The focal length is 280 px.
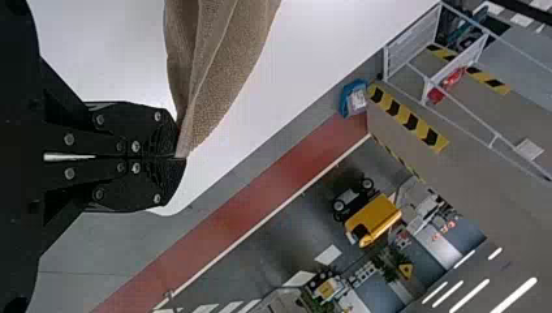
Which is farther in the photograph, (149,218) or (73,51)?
(149,218)

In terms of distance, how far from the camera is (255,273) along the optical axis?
4.463 metres

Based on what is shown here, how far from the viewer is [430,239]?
11665 millimetres

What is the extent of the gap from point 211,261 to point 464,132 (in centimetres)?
271.0

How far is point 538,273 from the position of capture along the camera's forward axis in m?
2.111

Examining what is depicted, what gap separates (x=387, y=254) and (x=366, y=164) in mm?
10727

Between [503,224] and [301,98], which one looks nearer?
[301,98]

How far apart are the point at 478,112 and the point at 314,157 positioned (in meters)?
1.392

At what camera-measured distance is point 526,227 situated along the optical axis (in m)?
1.844

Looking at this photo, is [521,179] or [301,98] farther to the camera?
[521,179]

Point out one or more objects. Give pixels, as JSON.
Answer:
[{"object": "towel", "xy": [221, 72]}]

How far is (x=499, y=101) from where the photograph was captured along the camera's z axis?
2.096 meters

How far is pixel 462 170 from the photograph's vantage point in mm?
2002

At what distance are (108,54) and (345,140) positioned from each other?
2767 mm

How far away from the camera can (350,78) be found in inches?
87.33

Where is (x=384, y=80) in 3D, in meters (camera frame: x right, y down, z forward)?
(0.887, -0.637, 2.393)

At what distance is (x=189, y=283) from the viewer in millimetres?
3205

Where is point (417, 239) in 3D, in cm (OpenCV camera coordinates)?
(583.2, 357.1, 1196.7)
